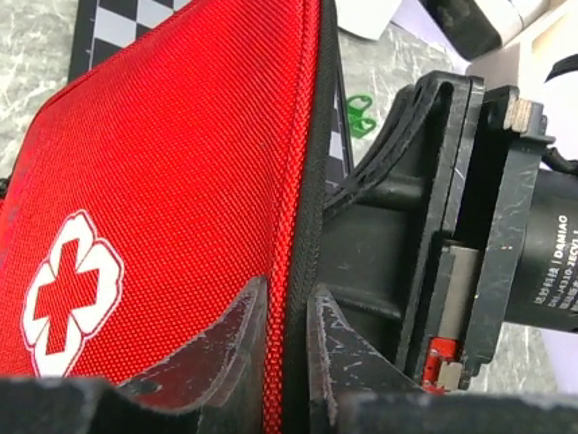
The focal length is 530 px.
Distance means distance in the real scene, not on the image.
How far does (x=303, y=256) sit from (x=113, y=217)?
0.306 feet

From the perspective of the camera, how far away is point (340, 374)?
0.08 meters

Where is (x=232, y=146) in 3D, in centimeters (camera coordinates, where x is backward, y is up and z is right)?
(-17.1, 2.3, -1.8)

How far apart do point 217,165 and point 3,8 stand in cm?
38.2

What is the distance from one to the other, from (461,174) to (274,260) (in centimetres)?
6.4

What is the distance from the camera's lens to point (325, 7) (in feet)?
0.57

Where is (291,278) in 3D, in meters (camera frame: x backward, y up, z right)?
(-0.132, -0.015, 0.001)

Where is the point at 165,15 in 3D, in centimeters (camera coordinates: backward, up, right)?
(-52.5, 19.7, -12.1)

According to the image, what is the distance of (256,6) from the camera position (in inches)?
7.39

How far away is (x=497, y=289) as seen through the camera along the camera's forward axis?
0.15m

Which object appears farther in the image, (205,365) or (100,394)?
(205,365)

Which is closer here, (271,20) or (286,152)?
(286,152)

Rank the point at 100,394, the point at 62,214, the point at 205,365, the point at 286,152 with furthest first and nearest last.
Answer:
the point at 62,214 > the point at 286,152 > the point at 205,365 > the point at 100,394

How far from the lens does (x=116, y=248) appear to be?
0.19 meters

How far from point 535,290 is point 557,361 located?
0.73 m

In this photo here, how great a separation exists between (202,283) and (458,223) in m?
0.08

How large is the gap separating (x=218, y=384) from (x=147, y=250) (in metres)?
0.11

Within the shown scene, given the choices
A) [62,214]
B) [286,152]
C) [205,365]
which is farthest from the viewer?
[62,214]

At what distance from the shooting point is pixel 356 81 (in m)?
0.72

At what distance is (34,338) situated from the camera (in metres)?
0.21

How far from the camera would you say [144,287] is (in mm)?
175

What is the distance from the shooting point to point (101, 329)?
0.18 metres

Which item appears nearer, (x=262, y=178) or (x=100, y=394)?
(x=100, y=394)
